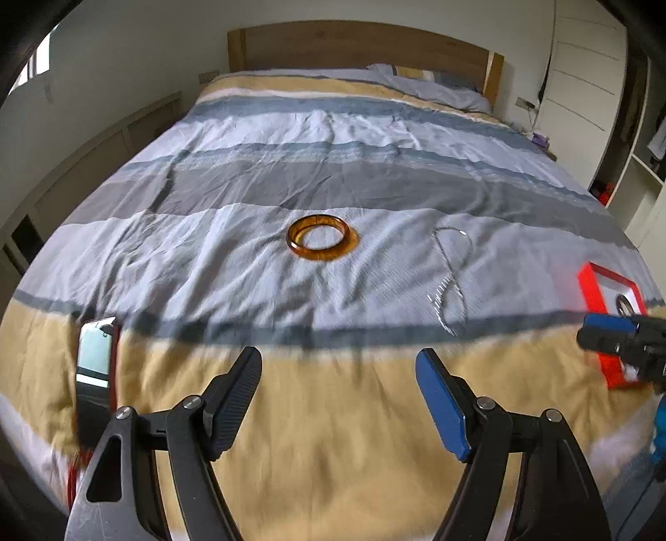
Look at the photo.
Q: By how much does the camera's distance to pixel (533, 240) exceed its distance to the bed at (333, 437)?
A: 17.1 centimeters.
Q: How much distance separates the camera from pixel (444, 474)?
A: 14.1 centimeters.
Q: Say which is more distant from the camera: pixel (556, 246) or pixel (229, 383).
A: Pixel (556, 246).
Q: I'm trying to figure out if pixel (497, 148) or pixel (313, 236) is closer to the camera. Which?
A: Pixel (313, 236).
Q: What's the z-distance of pixel (473, 226) from the camera?
A: 34.0 centimeters.
